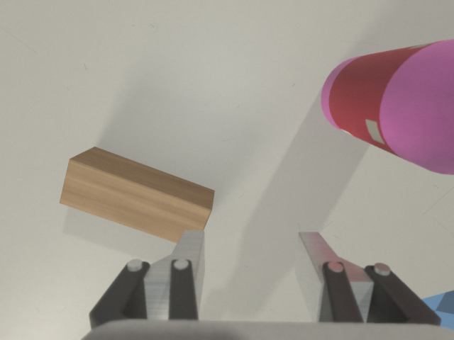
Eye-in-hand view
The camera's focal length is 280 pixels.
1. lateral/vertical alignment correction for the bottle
Move 1.8 inches to the right and 2.5 inches up.
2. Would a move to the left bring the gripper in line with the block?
yep
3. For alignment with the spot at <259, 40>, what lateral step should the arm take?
0.3 inches to the right, more or less.
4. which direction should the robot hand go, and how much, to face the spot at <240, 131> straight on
0.1 inches to the left and 1.6 inches up in the gripper's own frame.
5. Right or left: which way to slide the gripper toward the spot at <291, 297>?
I'd say right.
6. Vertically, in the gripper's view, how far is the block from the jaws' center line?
Shift 0.4 inches up to line up.
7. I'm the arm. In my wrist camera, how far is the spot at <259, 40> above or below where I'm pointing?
Move 3.7 inches up.
